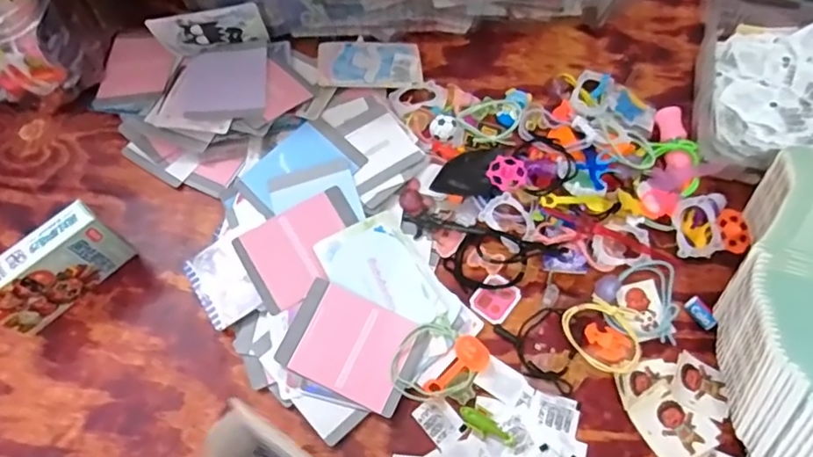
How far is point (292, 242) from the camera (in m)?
0.410
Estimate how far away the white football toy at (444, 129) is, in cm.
45.3
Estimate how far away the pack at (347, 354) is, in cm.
39.0
